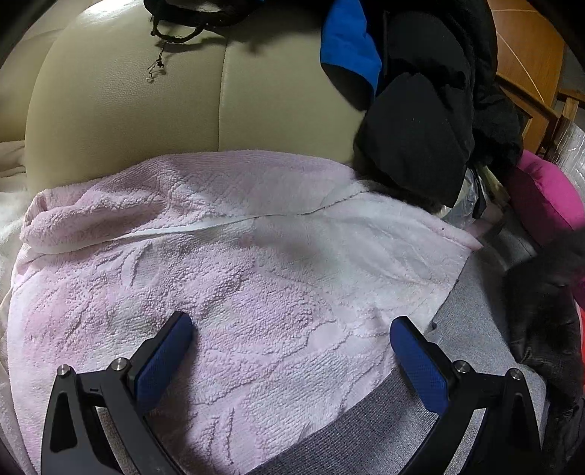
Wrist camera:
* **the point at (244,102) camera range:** 0.212m
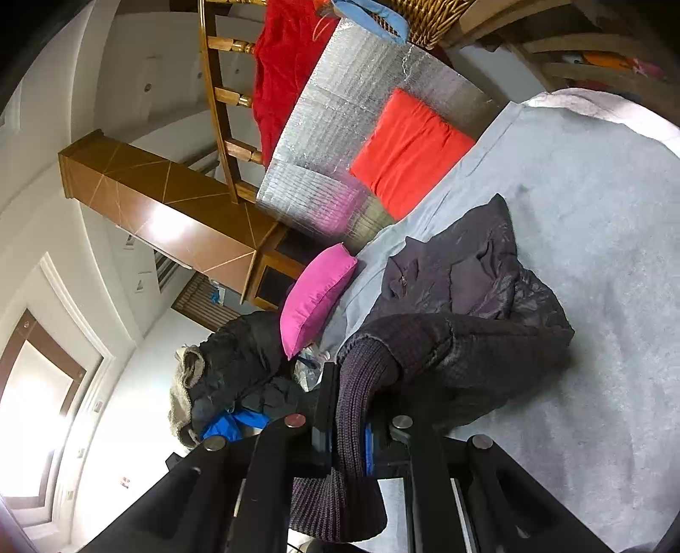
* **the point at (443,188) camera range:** 0.648m
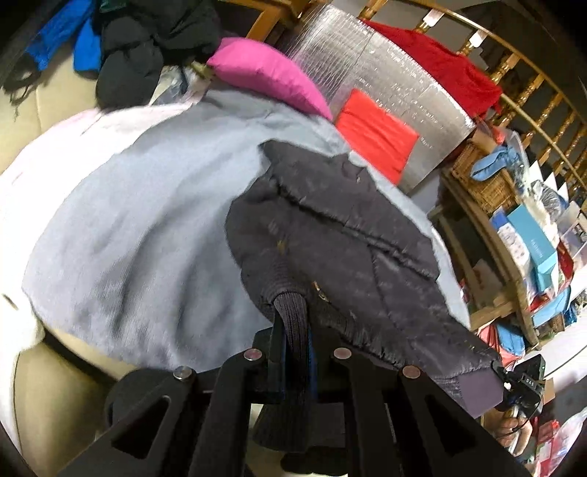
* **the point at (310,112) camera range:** 0.565m
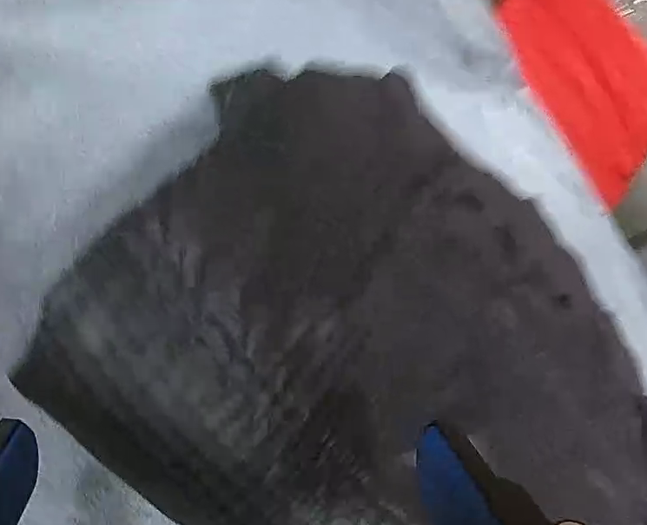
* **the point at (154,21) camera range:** 0.237m
